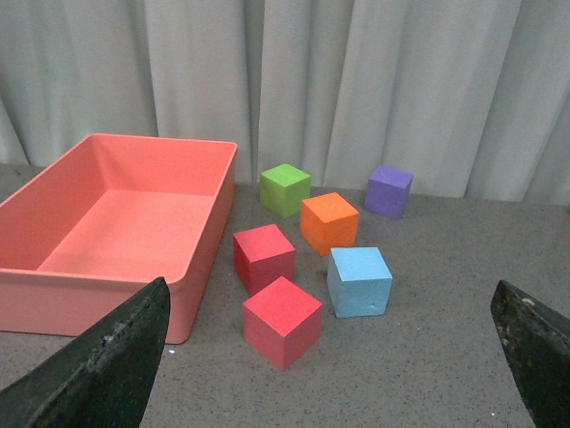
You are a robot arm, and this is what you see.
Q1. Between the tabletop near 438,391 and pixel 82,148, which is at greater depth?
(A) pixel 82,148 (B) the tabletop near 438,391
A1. A

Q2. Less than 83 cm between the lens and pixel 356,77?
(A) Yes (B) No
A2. A

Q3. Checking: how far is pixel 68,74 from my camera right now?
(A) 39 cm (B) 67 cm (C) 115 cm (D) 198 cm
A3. B

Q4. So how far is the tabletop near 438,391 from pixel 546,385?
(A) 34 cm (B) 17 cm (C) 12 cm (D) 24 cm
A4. A

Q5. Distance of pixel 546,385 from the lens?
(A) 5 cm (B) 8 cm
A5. B

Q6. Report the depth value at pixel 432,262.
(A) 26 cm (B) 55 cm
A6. B

